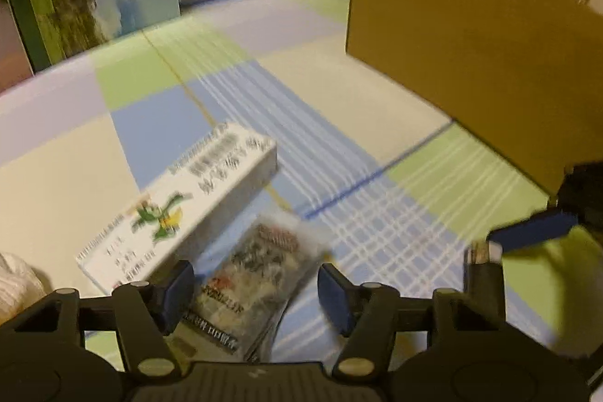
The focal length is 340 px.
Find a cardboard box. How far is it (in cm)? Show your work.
Pixel: (192, 200)
Endpoints: (154, 181), (211, 240)
Apparent size = sqrt((211 - 154)^2 + (240 - 181)^2) = 82 px
Physical size ≈ 4.4 cm
Depth = focal length * physical size / apparent size = 340 * 4.4 / 82 = 18.2 cm
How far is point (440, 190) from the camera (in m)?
0.209
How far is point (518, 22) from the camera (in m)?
0.160
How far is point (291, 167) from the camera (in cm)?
22.4
